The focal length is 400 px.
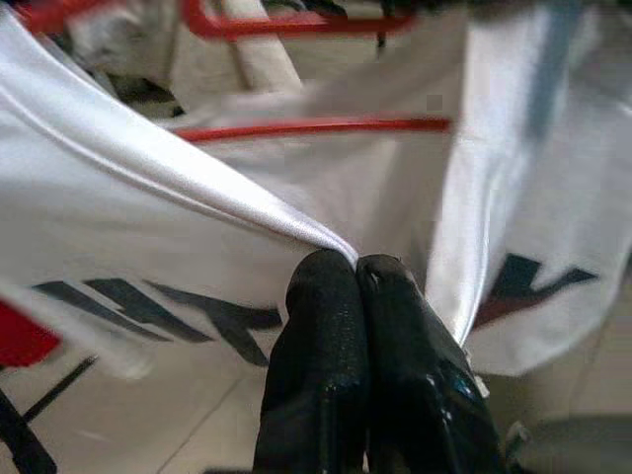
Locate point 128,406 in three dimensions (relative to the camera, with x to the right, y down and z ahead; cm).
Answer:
(-41.3, 36.8, 86.3)

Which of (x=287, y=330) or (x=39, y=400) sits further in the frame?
(x=39, y=400)

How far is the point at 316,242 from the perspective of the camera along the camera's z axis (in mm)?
94

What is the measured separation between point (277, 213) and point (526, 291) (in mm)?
218

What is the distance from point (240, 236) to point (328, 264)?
0.033 m

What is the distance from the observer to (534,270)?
0.244 metres

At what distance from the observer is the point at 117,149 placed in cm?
11.1

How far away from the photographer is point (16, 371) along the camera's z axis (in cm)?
90.1

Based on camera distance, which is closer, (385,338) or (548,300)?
(385,338)

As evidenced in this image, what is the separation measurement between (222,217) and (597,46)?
0.146 m

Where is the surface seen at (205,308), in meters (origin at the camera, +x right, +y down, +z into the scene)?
(-0.056, 0.036, 0.198)

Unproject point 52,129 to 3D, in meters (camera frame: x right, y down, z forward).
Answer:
(-0.079, -0.032, 0.118)

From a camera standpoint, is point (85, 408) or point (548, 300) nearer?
point (548, 300)

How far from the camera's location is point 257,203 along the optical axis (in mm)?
97

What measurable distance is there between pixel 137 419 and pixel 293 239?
93.2 centimetres

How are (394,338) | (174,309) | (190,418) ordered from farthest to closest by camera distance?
(190,418) → (174,309) → (394,338)

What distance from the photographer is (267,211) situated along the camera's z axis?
0.096 m

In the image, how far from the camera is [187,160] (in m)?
0.104

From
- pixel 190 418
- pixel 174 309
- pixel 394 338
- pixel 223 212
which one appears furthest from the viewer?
pixel 190 418

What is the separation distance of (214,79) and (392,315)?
2.030 ft

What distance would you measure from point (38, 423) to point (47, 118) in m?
0.995

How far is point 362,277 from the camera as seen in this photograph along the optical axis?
81mm

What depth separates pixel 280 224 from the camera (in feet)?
0.313
